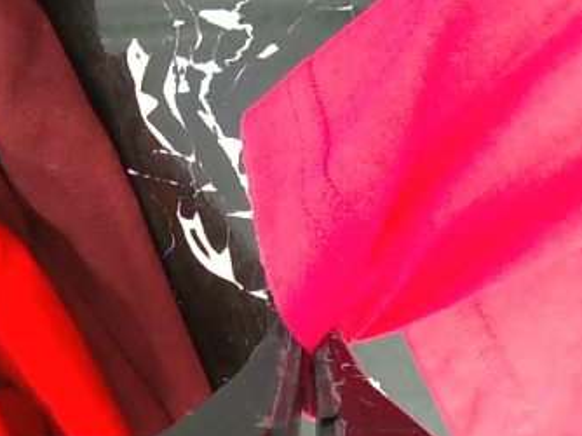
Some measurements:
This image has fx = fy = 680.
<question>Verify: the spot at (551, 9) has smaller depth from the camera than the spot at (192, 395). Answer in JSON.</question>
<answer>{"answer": true}</answer>
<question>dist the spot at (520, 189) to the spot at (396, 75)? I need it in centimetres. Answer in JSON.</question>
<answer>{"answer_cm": 3.6}</answer>
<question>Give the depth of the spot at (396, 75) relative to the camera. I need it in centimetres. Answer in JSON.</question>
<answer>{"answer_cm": 14.8}</answer>
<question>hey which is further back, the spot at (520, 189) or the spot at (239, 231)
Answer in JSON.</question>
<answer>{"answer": "spot at (239, 231)"}</answer>
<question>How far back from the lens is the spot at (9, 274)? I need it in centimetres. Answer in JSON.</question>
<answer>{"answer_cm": 19.9}</answer>
